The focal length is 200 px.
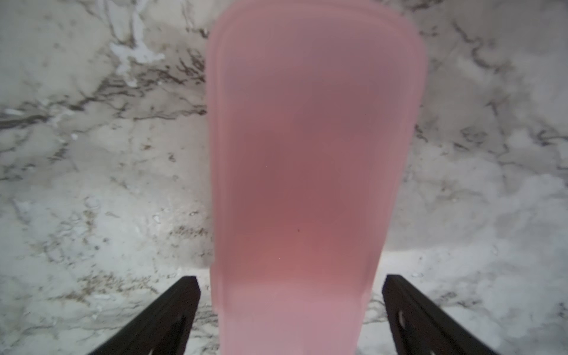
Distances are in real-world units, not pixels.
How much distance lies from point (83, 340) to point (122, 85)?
140 millimetres

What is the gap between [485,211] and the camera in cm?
10.7

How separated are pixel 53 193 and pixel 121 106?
0.167 feet

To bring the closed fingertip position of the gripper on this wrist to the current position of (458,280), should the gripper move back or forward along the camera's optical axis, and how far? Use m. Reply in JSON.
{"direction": "forward", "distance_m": 0.027}

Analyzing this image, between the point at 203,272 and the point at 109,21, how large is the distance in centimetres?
10.8

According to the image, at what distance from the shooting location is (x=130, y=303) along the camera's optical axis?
110 millimetres

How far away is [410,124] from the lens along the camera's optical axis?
0.293 feet

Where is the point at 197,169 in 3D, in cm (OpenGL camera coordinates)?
(-3.9, 0.3, -8.9)

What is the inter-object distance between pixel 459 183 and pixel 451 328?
65 mm

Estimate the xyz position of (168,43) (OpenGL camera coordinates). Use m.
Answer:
(-0.043, 0.046, -0.073)

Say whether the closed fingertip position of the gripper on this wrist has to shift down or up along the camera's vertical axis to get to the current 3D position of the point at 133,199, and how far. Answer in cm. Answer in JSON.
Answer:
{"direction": "up", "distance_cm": 4.1}

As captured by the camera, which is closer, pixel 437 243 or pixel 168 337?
pixel 168 337

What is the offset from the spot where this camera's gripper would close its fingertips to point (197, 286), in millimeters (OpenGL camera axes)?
(-45, -1, -6)

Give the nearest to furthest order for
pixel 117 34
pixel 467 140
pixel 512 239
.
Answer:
pixel 117 34 < pixel 467 140 < pixel 512 239

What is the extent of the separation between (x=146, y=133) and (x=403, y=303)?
0.130 metres

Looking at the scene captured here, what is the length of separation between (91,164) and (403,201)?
146 millimetres

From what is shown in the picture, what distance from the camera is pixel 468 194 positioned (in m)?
0.103

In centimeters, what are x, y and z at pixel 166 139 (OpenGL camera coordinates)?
(-5.0, 1.5, -8.4)

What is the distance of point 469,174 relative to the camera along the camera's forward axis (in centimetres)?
9.9

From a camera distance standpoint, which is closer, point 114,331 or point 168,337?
point 168,337

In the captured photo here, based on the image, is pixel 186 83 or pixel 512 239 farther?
pixel 512 239

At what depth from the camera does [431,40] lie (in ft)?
0.259

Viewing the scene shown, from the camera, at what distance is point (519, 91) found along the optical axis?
0.288ft

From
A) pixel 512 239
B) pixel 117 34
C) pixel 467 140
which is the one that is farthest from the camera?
pixel 512 239

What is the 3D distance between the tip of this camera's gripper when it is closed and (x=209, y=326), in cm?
6.3

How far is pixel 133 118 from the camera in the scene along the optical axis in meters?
0.080

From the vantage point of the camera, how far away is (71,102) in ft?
0.253
